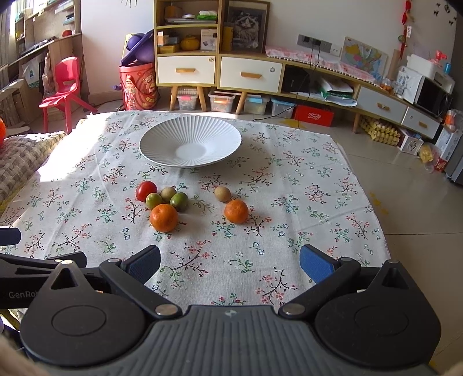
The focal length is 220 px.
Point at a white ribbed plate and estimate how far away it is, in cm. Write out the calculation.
Location: (185, 141)
Edges: (139, 145), (241, 137)
Size in pixels = √((241 - 139)² + (145 - 137)²) = 102 px
Real size ≈ 20.6 cm
Depth = focal length × real size / size in pixels = 220 × 20.6 / 102 = 44.4 cm
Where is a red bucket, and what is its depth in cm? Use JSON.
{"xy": [137, 77], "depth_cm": 112.7}
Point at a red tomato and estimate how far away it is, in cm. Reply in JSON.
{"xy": [145, 188], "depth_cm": 33.0}
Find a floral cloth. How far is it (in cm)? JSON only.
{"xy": [303, 195], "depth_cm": 38.6}
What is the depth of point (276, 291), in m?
0.253
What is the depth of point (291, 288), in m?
0.255
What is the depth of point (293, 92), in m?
1.193
